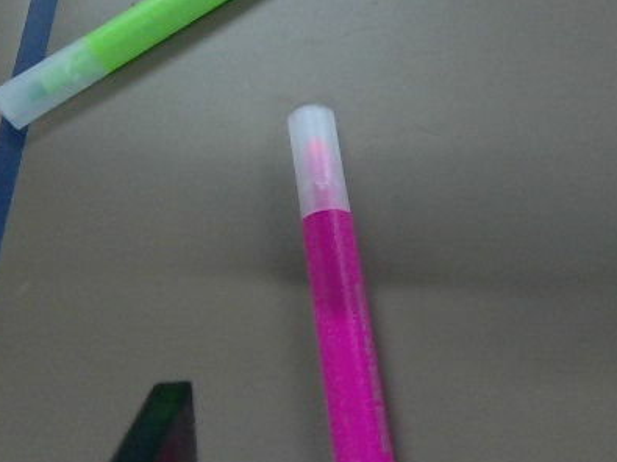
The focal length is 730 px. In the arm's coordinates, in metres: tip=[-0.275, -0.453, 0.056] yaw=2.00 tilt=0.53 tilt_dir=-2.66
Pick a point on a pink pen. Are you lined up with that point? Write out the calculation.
Pink pen: pixel (358, 420)
Spot straight below the gripper: (405, 411)
Error right in the image ≈ -0.013 m
Error up in the image ≈ -0.003 m
Image right, in the arm's axes = (cos(yaw), sin(yaw)) = (cos(2.00), sin(2.00)) = (-0.416, 0.909)
Image up, in the arm's axes = (-sin(yaw), cos(yaw)) = (-0.909, -0.416)
Move = error right × image right + error up × image up = -0.013 × (-0.416, 0.909) + (-0.003) × (-0.909, -0.416) = (0.008, -0.011) m
New position = tip + move = (-0.275, -0.453) + (0.008, -0.011) = (-0.267, -0.464) m
Length of the move = √(0.008² + (-0.011)²) = 0.014 m
Lined up (within 0.02 m)? 0.014 < 0.02, so yes
